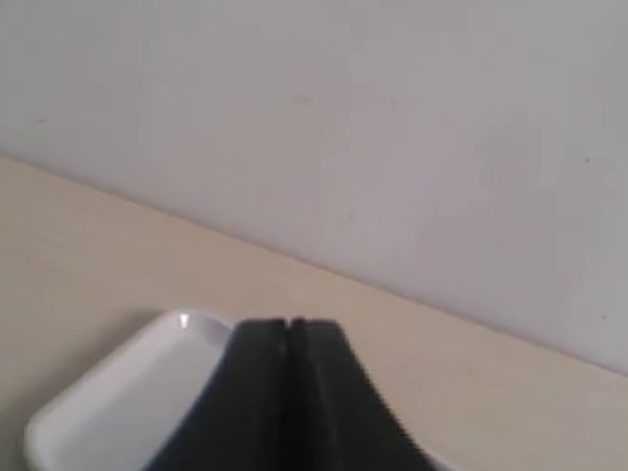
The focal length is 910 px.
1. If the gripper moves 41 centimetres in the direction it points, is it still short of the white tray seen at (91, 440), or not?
no
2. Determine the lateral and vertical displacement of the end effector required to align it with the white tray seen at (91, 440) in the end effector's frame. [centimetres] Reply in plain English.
To point right at the white tray seen at (91, 440), I need to shift 10 centimetres to the left and 22 centimetres down.
